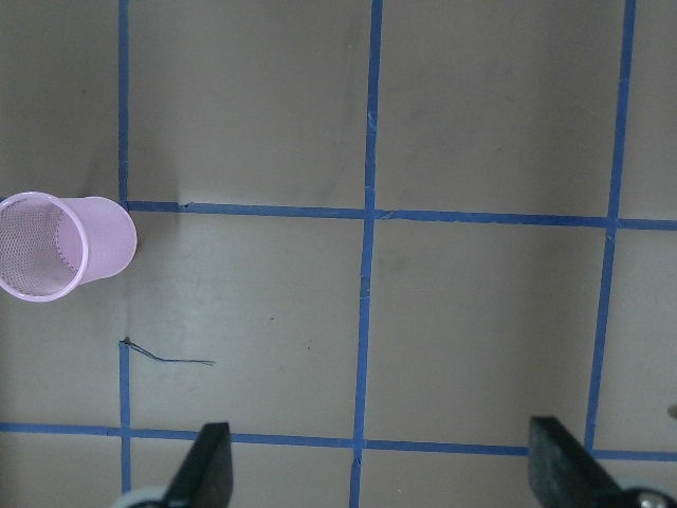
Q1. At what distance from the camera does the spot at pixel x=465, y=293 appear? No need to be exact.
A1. ~19 in

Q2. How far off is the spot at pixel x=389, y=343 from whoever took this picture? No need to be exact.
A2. ~20 in

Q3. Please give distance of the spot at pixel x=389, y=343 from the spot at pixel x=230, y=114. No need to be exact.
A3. ~11 in

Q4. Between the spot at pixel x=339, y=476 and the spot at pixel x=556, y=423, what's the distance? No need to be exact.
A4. ~17 in

